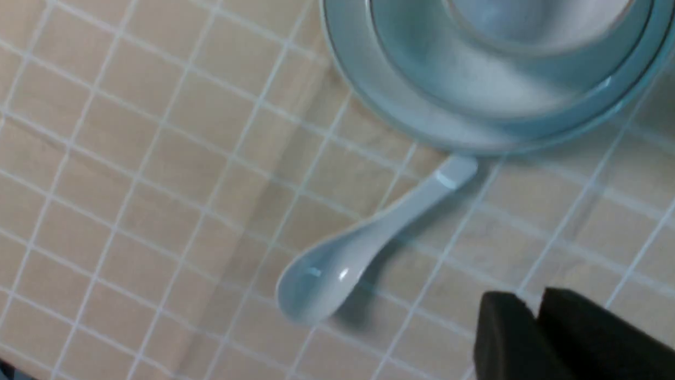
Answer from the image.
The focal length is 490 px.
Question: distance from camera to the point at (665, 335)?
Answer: The depth is 27.9 centimeters.

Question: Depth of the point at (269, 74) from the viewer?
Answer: Its depth is about 29.1 centimeters.

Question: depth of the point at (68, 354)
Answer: I'd say 33.8 centimeters.

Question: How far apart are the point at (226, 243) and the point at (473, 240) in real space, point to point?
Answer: ~15.0 centimeters

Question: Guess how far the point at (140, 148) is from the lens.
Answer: Its depth is about 30.8 centimeters.

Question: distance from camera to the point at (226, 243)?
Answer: Depth: 30.9 centimeters.

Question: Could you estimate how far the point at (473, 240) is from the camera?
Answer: That's 28.6 centimeters.

